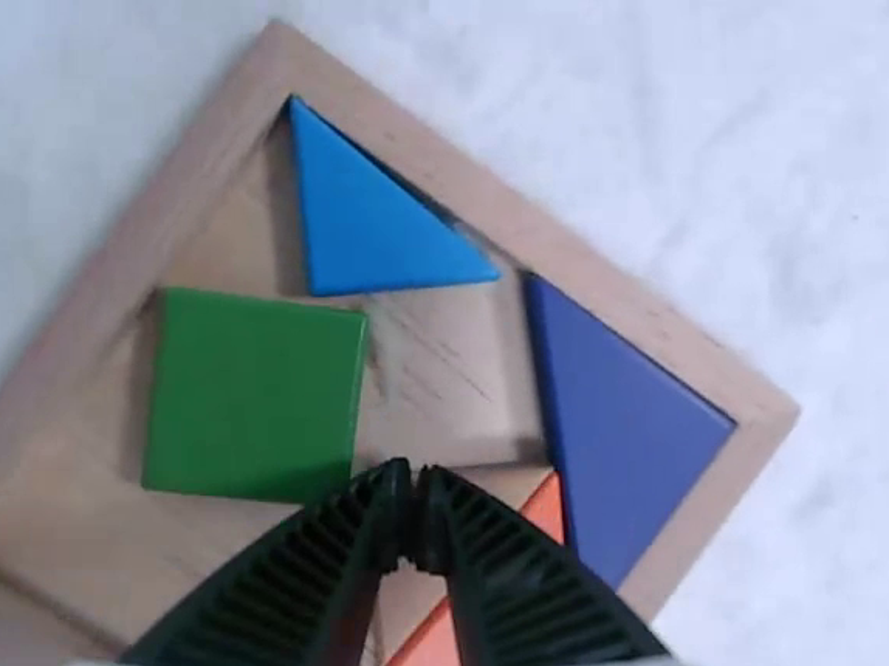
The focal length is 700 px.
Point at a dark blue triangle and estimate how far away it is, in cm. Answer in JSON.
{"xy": [615, 423], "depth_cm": 13.2}
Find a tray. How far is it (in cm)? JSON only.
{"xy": [121, 256], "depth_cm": 13.0}
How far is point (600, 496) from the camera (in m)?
0.133
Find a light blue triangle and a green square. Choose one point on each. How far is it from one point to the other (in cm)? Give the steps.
Light blue triangle: pixel (364, 217), depth ≈ 12.7 cm
Green square: pixel (254, 397), depth ≈ 12.8 cm
Gap across the image ≈ 3.8 cm
Depth gap = 12.8 − 12.7 = 0.1 cm
Straight-line distance = √(gap across the image² + depth gap²) = √(3.8² + 0.1²) = 3.8 cm
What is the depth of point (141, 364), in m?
0.131
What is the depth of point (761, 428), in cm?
13.5
